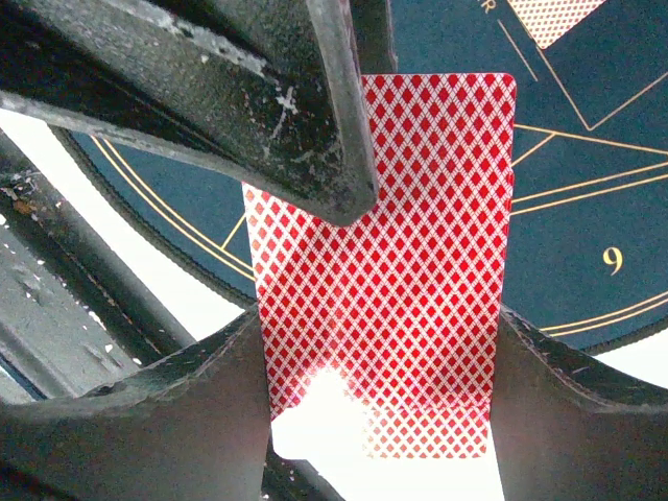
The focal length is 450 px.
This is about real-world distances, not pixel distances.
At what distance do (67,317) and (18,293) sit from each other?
3.1cm

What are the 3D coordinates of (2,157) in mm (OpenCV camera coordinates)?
(-191, -54, 280)

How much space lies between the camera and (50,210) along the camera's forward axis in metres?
0.285

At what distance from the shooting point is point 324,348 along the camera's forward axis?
97mm

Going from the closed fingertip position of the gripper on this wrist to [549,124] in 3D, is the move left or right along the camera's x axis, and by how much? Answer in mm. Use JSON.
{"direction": "right", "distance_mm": 111}

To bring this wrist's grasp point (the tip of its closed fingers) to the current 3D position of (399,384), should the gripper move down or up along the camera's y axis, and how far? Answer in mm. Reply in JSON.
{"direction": "down", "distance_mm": 18}

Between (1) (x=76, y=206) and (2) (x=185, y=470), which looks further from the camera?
(1) (x=76, y=206)

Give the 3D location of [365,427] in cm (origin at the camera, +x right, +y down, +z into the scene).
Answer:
(0.9, 5.0, 12.6)

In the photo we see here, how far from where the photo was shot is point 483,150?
0.099 m

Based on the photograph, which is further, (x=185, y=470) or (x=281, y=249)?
(x=281, y=249)

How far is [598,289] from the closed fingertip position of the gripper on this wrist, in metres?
0.185

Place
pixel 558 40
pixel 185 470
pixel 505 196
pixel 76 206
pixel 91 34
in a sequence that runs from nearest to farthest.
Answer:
pixel 185 470 < pixel 91 34 < pixel 505 196 < pixel 558 40 < pixel 76 206

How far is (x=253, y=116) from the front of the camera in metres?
0.078

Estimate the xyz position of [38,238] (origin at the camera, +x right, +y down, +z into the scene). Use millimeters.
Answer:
(-176, -7, 287)

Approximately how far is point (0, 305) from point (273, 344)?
0.246m

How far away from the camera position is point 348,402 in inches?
3.01

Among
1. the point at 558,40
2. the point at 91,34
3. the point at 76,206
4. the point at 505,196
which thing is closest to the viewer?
the point at 91,34

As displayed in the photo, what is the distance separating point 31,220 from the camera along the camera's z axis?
0.942 ft

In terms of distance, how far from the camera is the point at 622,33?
0.242 metres

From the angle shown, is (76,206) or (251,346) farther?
(76,206)

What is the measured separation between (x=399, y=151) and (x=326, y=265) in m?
0.033

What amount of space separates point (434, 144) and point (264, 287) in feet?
0.179

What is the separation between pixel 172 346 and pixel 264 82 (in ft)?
0.831

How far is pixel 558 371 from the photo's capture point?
0.081 metres

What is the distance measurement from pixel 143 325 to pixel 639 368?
31.9 cm

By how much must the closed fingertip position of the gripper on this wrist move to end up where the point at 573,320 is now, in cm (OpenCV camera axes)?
(13.3, 2.6, 11.5)

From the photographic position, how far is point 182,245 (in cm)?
27.3
